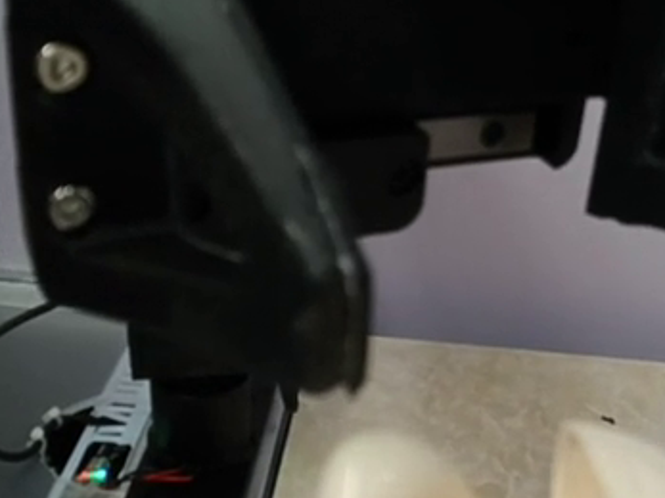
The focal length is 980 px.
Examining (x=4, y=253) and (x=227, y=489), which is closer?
(x=227, y=489)

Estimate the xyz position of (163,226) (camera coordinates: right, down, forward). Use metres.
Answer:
(-0.024, -0.003, 0.141)

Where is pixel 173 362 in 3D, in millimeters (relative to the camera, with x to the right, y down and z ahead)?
(-89, 63, 544)

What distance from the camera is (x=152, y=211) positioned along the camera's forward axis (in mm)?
140

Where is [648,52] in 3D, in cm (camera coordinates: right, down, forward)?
(5.6, -3.5, 16.8)

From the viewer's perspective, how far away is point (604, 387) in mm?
717

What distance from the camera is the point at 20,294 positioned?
801mm

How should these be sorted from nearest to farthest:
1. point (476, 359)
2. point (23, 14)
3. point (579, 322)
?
point (23, 14), point (476, 359), point (579, 322)

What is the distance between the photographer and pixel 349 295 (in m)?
0.088

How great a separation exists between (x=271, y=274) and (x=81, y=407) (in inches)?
23.85

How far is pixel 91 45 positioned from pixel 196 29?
1.8cm

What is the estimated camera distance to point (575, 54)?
183 millimetres

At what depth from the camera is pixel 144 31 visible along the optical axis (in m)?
0.105

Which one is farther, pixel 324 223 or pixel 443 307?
pixel 443 307

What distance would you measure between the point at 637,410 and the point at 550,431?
78 millimetres

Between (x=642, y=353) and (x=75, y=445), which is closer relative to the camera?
(x=75, y=445)

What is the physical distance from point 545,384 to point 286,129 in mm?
654

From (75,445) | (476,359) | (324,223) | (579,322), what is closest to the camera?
(324,223)

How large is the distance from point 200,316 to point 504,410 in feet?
1.964

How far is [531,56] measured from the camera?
180 mm

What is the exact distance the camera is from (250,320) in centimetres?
10.0

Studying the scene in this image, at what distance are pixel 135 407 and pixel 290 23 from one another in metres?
0.546

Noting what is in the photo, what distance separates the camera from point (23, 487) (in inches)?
22.99
